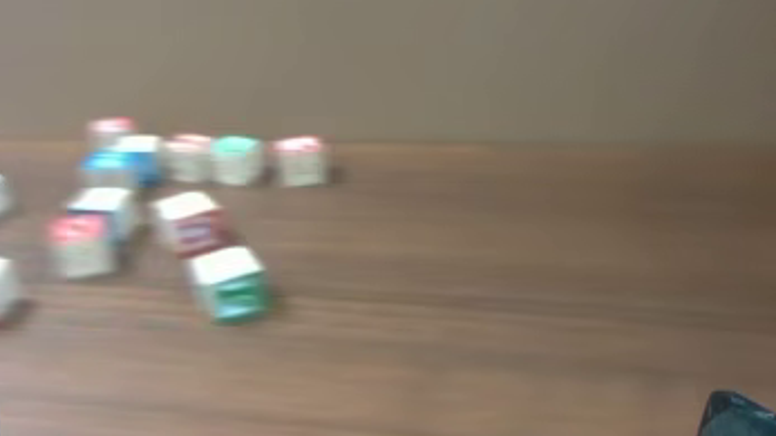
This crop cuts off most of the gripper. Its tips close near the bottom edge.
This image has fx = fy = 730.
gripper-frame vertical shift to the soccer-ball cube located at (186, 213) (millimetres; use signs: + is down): 163
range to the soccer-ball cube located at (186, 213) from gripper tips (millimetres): 405
